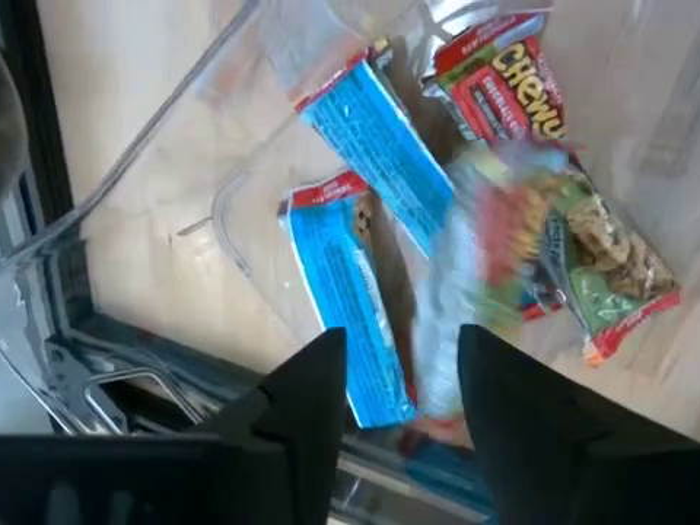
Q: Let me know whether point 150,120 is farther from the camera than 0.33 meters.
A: No
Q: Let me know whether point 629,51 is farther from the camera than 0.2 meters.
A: No
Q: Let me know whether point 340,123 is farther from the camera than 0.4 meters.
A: No
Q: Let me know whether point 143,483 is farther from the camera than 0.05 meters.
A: No
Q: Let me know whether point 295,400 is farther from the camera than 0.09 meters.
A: No
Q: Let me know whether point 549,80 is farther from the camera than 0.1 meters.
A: Yes
